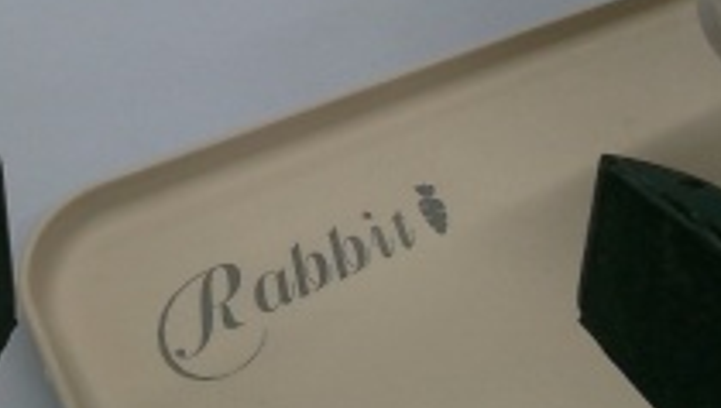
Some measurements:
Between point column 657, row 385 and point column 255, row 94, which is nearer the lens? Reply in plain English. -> Weighing point column 255, row 94 against point column 657, row 385 for camera distance, the nearer is point column 657, row 385.
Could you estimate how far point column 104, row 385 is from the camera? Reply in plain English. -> The distance between the lens and point column 104, row 385 is 0.186m.
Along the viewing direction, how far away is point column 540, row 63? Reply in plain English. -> The range from the camera to point column 540, row 63 is 0.305m.
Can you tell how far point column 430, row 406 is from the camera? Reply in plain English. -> Seen from the camera, point column 430, row 406 lies at a depth of 0.200m.
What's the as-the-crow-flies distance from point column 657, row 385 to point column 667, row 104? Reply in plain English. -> Measured in 3D, the distance from point column 657, row 385 to point column 667, row 104 is 0.229m.
